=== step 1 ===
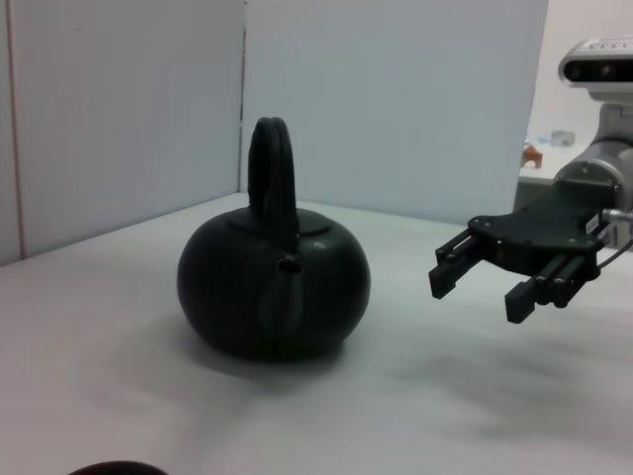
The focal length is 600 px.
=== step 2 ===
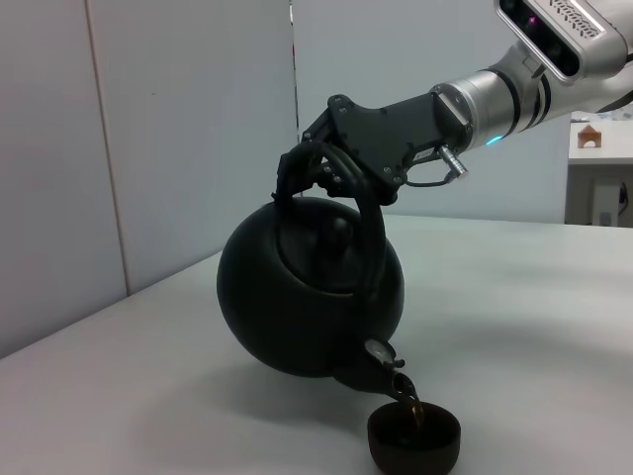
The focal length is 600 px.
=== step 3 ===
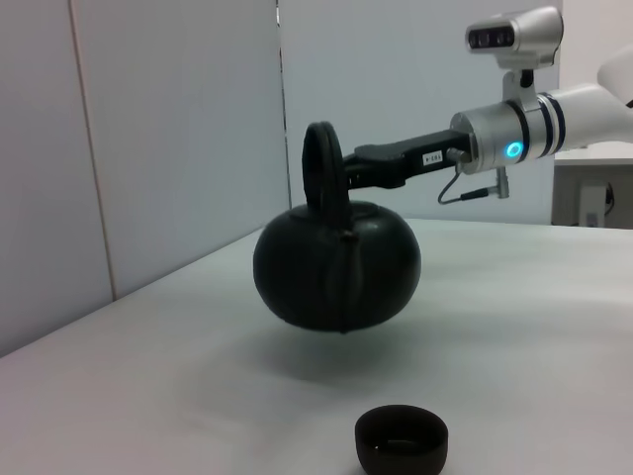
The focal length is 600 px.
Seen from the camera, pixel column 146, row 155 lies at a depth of 674 mm.
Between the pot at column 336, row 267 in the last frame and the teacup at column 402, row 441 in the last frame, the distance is 116 mm.
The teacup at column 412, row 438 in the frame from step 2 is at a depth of 358 mm.
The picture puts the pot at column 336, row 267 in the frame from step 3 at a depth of 403 mm.
